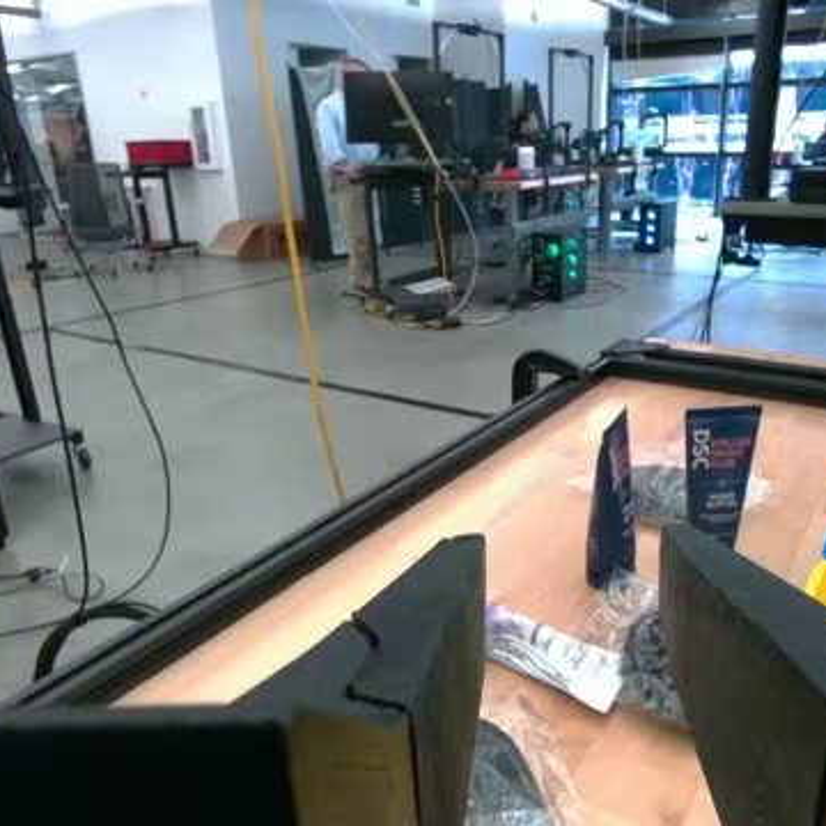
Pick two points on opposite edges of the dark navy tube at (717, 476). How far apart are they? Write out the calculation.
True size ≈ 3.7 cm
Endpoints: (687, 476), (749, 476)
Size in pixels = 749 − 687 = 62 px
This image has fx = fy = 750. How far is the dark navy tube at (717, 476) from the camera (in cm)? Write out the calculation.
Depth = focal length × true size / size in pixels = 750 × 3.7 / 62 = 44.8 cm
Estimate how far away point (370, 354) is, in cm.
395.3
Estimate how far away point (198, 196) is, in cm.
611.5
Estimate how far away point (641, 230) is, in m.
5.437
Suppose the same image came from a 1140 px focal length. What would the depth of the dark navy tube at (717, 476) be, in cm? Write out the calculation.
Depth = focal length × true size / size in pixels = 1140 × 3.7 / 62 = 68.0 cm
